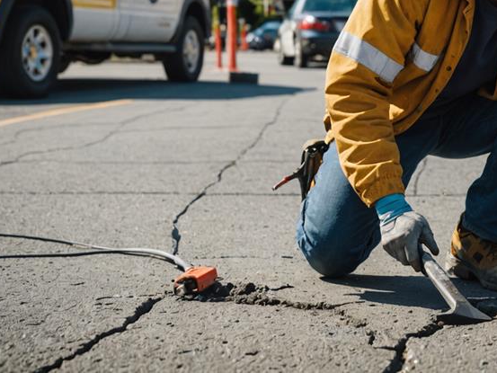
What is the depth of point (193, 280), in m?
2.635
